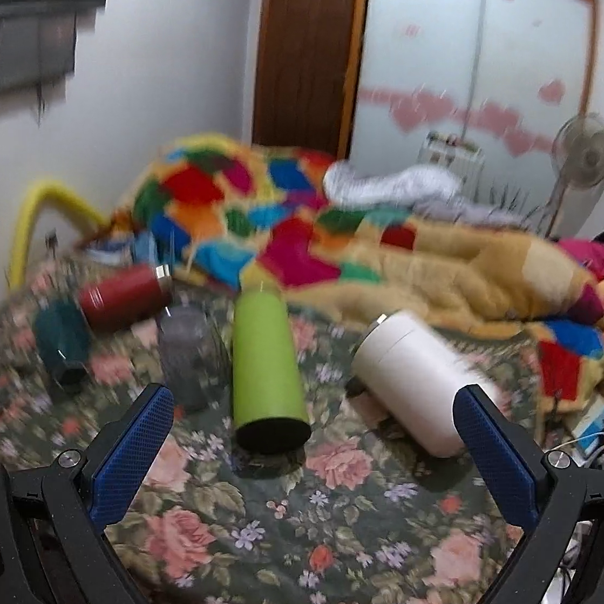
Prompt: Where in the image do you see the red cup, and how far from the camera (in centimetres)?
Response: x=123, y=296, 36.5 centimeters

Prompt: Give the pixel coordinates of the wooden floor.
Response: Not in view

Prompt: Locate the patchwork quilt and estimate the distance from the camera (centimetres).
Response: x=320, y=239, 75.6 centimeters

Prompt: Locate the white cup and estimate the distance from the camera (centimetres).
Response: x=418, y=380, 26.5 centimeters

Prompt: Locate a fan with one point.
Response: x=579, y=153

